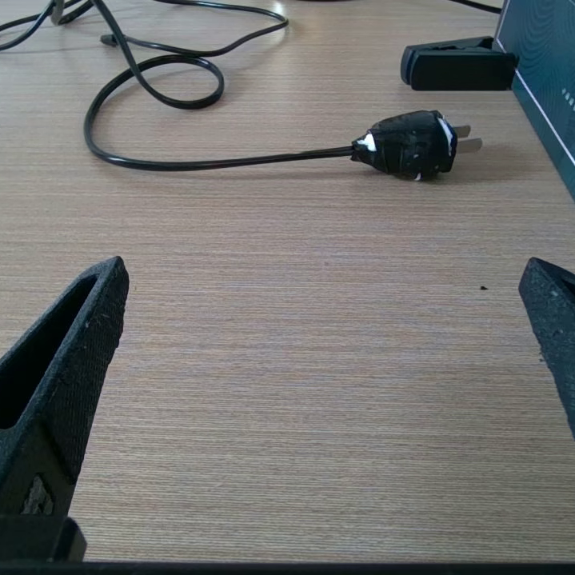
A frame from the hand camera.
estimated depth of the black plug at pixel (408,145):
22.3 centimeters
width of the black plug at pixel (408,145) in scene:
2.9 centimeters
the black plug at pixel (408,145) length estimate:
5.9 centimeters
